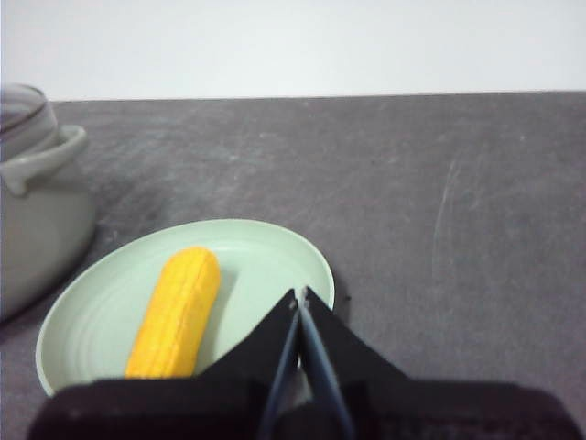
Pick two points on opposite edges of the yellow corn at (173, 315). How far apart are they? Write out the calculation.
Real size ≈ 4.0 cm
Edges: (147, 307), (206, 325)
Size in pixels = √((206 - 147)² + (325 - 307)²) = 62 px
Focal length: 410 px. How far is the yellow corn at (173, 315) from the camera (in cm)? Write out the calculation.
Distance from the camera = focal length · real size / size in pixels = 410 · 4.0 / 62 = 26.5 cm
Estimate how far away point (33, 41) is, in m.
0.840
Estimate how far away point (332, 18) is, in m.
0.703
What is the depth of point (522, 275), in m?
0.320
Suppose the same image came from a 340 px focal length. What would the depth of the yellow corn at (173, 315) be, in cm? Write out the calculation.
Distance from the camera = focal length · real size / size in pixels = 340 · 4.0 / 62 = 21.9 cm
